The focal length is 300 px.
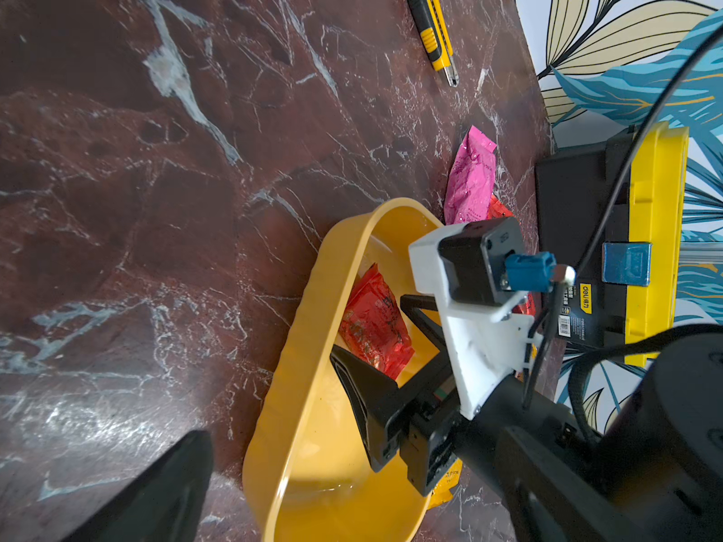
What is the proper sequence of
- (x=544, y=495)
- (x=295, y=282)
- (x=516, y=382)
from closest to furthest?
(x=544, y=495) < (x=516, y=382) < (x=295, y=282)

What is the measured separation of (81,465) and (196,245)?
0.123m

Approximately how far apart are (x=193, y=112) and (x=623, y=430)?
9.82 inches

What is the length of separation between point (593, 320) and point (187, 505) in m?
0.665

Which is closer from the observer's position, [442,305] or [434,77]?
[442,305]

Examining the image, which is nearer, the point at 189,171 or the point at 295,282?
the point at 189,171

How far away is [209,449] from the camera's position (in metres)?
0.094

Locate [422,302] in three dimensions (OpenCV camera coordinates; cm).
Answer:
(5.0, 2.4, 25.3)

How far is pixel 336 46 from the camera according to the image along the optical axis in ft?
0.803

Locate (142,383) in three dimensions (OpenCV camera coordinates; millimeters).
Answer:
(-125, 60, 170)

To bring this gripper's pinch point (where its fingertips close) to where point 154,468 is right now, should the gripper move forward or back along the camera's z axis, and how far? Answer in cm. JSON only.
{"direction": "back", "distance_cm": 2.2}

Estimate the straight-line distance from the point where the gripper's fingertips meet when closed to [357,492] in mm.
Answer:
220

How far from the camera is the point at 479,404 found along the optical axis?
16.4 cm

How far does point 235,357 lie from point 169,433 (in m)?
0.054

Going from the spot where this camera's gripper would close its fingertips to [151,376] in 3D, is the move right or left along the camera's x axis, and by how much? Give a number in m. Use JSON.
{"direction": "left", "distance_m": 0.120}

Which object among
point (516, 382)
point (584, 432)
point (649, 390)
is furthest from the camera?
point (516, 382)

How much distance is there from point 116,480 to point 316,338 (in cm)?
13.1

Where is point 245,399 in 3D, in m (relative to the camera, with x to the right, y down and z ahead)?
(-0.082, 0.085, 0.213)

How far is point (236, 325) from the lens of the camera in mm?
205

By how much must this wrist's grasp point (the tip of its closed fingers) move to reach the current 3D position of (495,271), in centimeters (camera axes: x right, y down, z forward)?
(6.0, -5.0, 3.8)

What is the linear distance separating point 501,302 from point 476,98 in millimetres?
356

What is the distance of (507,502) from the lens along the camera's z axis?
0.300 feet

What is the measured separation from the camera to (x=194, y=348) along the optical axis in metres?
0.188

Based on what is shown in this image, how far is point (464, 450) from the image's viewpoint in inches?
6.70

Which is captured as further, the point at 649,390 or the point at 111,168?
the point at 111,168

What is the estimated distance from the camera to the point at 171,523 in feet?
0.256

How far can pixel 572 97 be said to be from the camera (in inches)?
22.55
